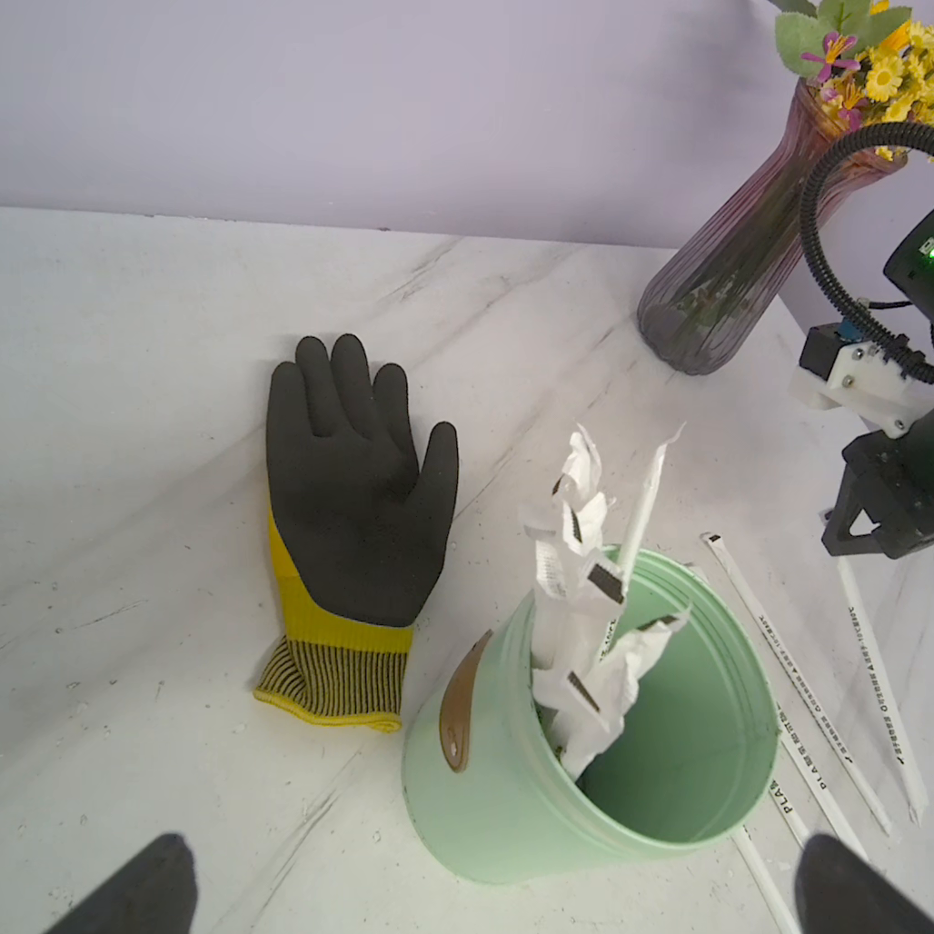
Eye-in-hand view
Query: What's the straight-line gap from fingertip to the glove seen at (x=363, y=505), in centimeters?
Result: It measures 28.9 centimeters.
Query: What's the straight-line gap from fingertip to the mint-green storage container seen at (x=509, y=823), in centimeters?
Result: It measures 14.3 centimeters.
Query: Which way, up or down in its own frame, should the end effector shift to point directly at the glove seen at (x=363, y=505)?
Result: In gripper coordinates, pointing straight at the glove seen at (x=363, y=505) requires the gripper to move down.
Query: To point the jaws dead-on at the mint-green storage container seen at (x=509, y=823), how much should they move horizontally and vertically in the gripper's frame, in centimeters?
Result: The gripper should go 0.2 centimeters to the right and 10.8 centimeters down.
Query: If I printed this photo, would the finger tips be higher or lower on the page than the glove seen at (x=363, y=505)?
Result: The finger tips are lower in the photo.
